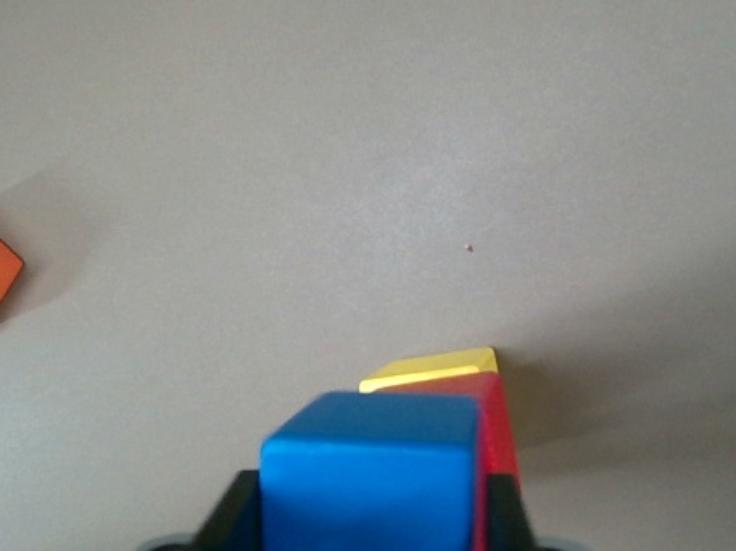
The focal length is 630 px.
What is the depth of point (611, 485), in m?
0.276
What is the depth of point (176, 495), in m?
0.327
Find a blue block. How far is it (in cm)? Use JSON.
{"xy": [364, 474], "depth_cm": 13.9}
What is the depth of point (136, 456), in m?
0.332
